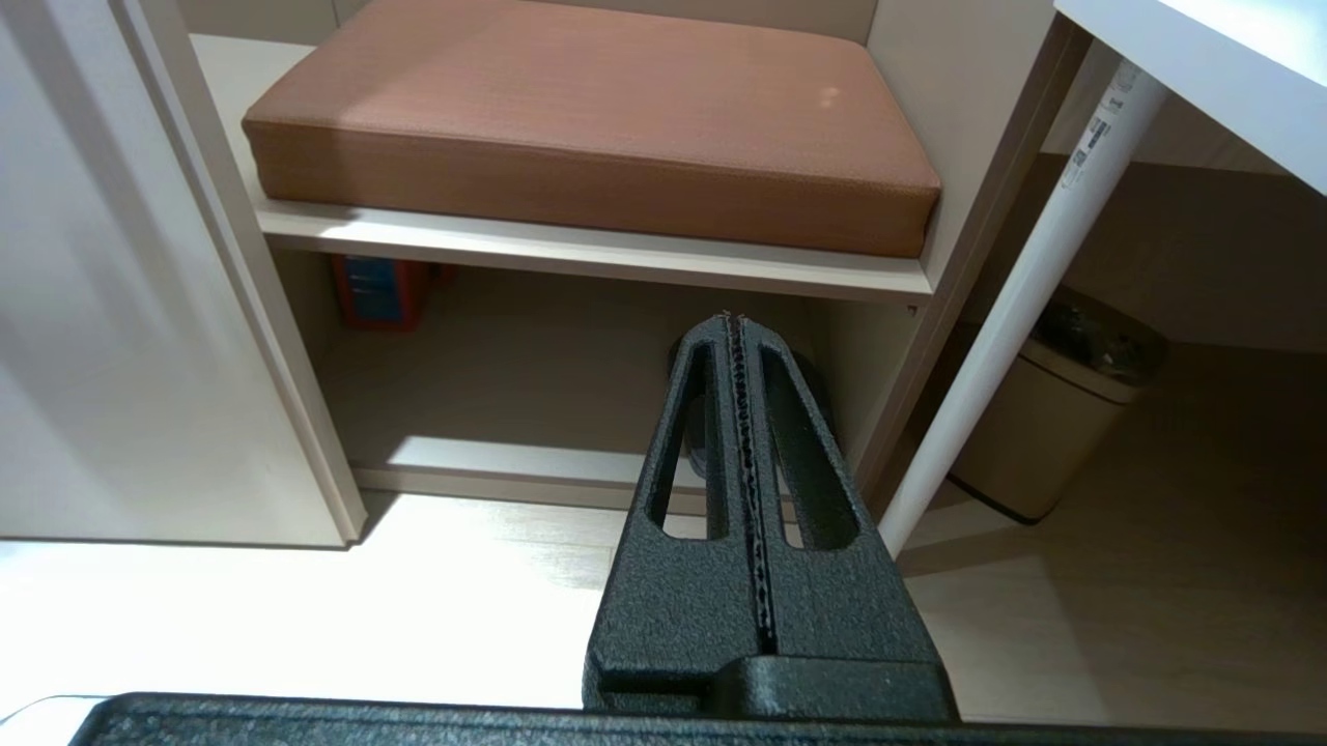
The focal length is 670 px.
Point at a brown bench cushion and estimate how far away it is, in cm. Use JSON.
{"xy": [513, 110], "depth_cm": 68.4}
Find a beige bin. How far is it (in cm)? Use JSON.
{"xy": [1062, 397], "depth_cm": 86.3}
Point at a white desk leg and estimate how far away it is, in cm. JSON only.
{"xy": [1135, 94], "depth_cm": 46.5}
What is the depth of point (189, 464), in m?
0.754
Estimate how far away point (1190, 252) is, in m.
1.269
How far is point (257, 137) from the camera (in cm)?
64.9
